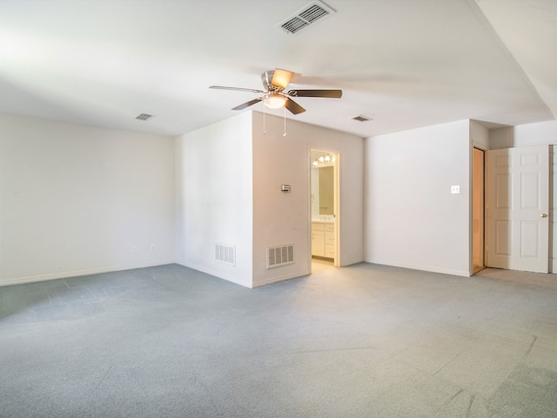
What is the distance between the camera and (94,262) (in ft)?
18.0

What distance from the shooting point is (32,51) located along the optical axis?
2.70 m

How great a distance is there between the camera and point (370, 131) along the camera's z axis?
6092mm

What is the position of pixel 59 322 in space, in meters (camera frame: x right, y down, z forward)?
(-2.30, 1.19, 3.23)

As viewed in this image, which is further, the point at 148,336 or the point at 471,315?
the point at 471,315

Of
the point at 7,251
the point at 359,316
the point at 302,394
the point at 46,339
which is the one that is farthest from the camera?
the point at 7,251

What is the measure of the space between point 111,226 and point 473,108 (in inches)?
243

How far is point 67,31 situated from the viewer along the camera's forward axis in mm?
2404

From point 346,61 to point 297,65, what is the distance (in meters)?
0.46

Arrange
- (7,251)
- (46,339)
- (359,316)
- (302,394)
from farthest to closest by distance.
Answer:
(7,251), (359,316), (46,339), (302,394)

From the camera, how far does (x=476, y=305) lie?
12.8 ft

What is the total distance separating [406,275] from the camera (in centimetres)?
545

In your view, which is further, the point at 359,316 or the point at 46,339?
the point at 359,316

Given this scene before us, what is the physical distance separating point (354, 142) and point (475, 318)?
13.0 feet

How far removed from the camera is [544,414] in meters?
1.92

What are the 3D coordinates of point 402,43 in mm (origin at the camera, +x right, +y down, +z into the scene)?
(1034, -1383, 2700)

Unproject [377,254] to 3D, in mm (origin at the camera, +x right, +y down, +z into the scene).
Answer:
(1995, 914, 6534)

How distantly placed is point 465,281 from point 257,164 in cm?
368

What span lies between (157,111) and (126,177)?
1.86m

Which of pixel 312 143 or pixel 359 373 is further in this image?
pixel 312 143

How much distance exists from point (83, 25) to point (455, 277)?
584 cm

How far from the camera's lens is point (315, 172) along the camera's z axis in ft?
26.3

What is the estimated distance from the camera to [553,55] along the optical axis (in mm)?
2624
